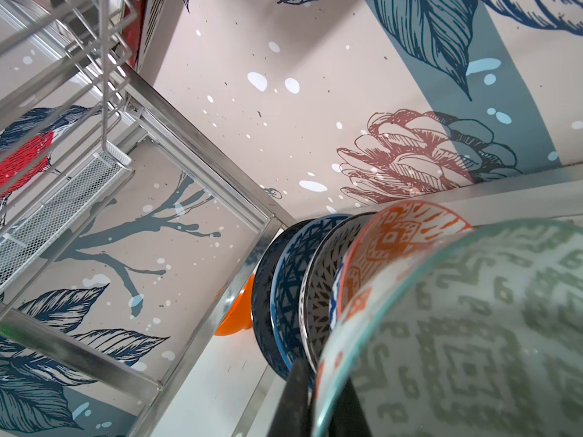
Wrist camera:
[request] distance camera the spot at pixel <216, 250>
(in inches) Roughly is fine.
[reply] About 30 inches.
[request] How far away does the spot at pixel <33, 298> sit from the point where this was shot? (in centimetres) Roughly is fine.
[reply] About 59 centimetres.
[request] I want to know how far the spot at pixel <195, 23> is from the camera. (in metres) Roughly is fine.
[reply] About 0.41 metres.
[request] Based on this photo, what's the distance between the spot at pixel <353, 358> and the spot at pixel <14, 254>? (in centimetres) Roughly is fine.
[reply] About 68 centimetres.
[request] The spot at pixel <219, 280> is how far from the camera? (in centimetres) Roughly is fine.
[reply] About 75 centimetres.
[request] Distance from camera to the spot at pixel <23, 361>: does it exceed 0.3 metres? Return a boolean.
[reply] True
